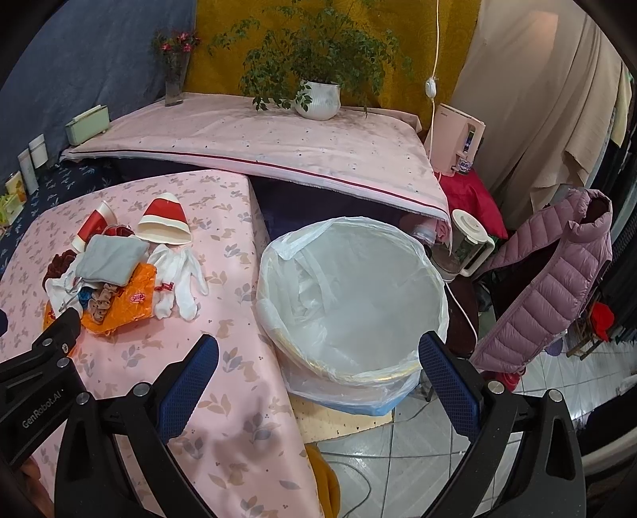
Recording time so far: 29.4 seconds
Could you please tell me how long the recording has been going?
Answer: The recording has been going for 29.4 seconds.
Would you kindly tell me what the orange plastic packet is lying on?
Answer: The orange plastic packet is lying on the pink leaf-patterned cloth.
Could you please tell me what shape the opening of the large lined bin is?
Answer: Roughly round
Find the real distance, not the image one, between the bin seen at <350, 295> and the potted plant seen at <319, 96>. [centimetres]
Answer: 63.0cm.
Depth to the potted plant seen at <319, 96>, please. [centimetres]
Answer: 65.3cm.
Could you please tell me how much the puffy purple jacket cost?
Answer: I'm sorry, but I can't tell the jacket's price from a photo.
